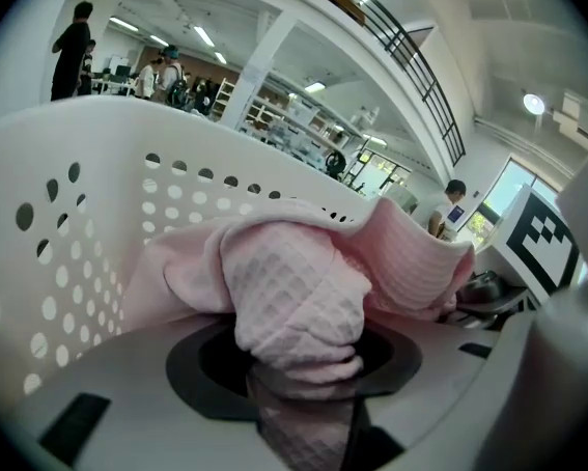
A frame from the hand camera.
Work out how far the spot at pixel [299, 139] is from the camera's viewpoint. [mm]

About 2100 mm.

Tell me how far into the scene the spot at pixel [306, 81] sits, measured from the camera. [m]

About 2.913 m.

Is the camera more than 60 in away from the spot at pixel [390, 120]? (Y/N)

Y.

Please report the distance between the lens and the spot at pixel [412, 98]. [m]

About 1.685 m.

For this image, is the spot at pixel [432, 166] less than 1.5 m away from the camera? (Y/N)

N.

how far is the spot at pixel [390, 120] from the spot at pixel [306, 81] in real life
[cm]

About 231.1 cm.

